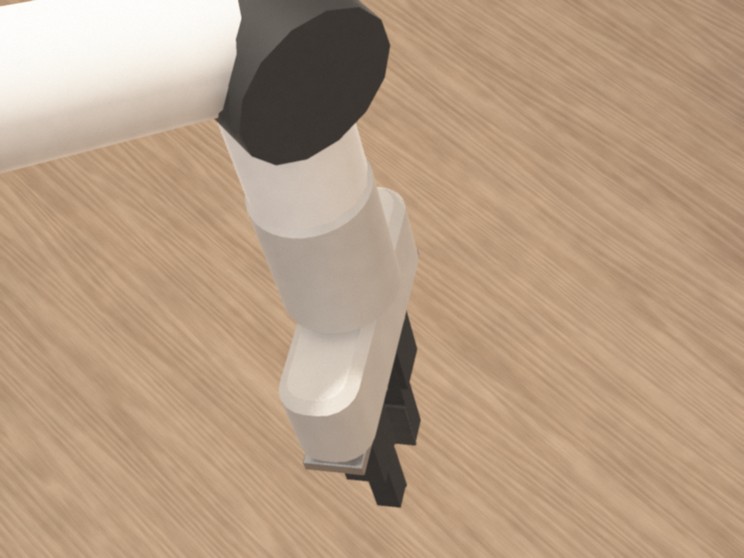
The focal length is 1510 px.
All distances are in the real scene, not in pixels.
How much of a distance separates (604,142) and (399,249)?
62.96 inches

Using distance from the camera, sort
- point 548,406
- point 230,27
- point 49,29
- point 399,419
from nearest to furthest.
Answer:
point 49,29 → point 230,27 → point 399,419 → point 548,406

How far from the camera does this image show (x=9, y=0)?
2.382 metres

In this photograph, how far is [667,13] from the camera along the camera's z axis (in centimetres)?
230.5

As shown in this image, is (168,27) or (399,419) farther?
(399,419)

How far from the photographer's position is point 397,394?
0.650 metres

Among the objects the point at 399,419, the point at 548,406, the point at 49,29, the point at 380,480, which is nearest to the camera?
the point at 49,29

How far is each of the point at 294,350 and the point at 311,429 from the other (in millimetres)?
30

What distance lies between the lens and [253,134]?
0.451 metres

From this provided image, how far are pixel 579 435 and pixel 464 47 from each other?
2.279 ft

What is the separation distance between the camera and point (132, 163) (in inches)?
85.08

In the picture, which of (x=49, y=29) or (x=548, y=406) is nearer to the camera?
(x=49, y=29)

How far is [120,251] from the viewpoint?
206.3 centimetres

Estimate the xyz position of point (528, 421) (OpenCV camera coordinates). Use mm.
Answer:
(194, 176, 1872)

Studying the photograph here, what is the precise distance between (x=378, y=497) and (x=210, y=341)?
4.352ft

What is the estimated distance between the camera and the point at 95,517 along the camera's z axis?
181.4 centimetres

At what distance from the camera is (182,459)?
185.8 centimetres

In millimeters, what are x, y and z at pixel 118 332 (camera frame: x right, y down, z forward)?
(-333, 71, 1979)

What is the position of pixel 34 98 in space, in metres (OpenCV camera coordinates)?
(-0.088, -0.047, 0.394)

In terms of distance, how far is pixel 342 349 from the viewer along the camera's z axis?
557 millimetres

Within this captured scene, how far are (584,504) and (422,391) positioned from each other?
252 millimetres

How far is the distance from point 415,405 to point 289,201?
0.195 m
